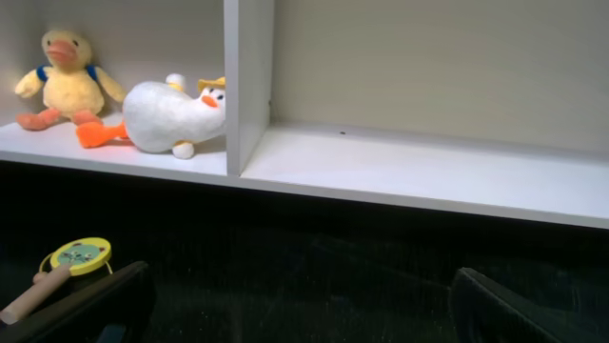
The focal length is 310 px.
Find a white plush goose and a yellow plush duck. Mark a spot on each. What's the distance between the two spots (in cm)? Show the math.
White plush goose: at (167, 113), depth ≈ 30.7 cm
Yellow plush duck: at (65, 70), depth ≈ 37.9 cm
Offset in the image plane ≈ 17.3 cm
Depth offset = 37.9 − 30.7 = 7.2 cm
Straight-line distance = √(offset in the image plane² + depth offset²) = √(17.3² + 7.2²) = 18.7 cm
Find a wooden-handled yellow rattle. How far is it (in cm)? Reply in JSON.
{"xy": [70, 257], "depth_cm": 29.3}
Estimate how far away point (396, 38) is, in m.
0.427
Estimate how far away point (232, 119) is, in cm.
27.8
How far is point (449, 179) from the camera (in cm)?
35.3
